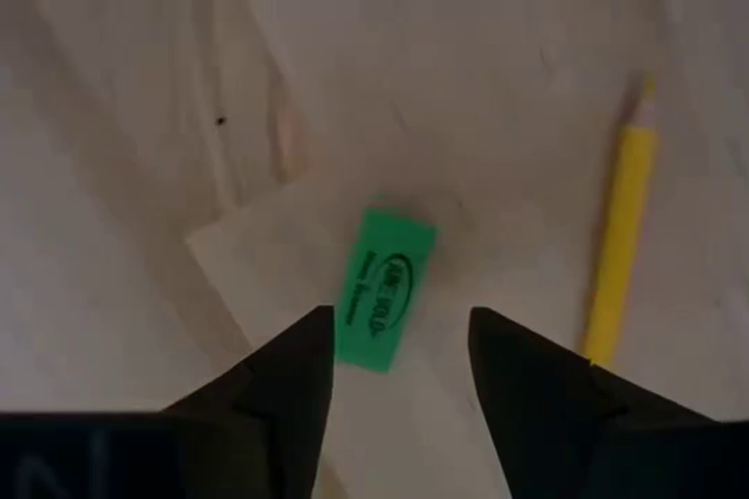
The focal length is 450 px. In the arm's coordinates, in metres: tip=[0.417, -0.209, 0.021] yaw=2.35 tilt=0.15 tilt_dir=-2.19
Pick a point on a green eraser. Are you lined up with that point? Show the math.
Green eraser: at (387, 290)
Where the gripper would land: (407, 309)
Error right in the picture ≈ -0.006 m
Error up in the picture ≈ 0.006 m
Picture right, in the arm's axes = (cos(yaw), sin(yaw)) = (cos(2.35), sin(2.35)) = (-0.703, 0.711)
Picture up, in the arm's axes = (-sin(yaw), cos(yaw)) = (-0.711, -0.703)
Move = error right × picture right + error up × picture up = -0.006 × (-0.703, 0.711) + 0.006 × (-0.711, -0.703) = (0.000, -0.008) m
Target = tip + move = (0.417, -0.209) + (0.000, -0.008) = (0.417, -0.217) m
Distance to move = √(0.000² + (-0.008)²) = 0.008 m
Lined up (within 0.02 m)? 0.008 < 0.02, so yes
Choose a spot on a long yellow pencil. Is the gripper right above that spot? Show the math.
Long yellow pencil: at (619, 229)
Where the gripper would land: (407, 309)
Error right in the picture ≈ 0.057 m
Error up in the picture ≈ 0.022 m
Picture right, in the arm's axes = (cos(yaw), sin(yaw)) = (cos(2.35), sin(2.35)) = (-0.703, 0.711)
Picture up, in the arm's axes = (-sin(yaw), cos(yaw)) = (-0.711, -0.703)
Move = error right × picture right + error up × picture up = 0.057 × (-0.703, 0.711) + 0.022 × (-0.711, -0.703) = (-0.056, 0.025) m
Target = tip + move = (0.417, -0.209) + (-0.056, 0.025) = (0.361, -0.184) m
Distance to move = √((-0.056)² + 0.025²) = 0.061 m
Lined up (within 0.02 m)? 0.061 ≥ 0.02, so no
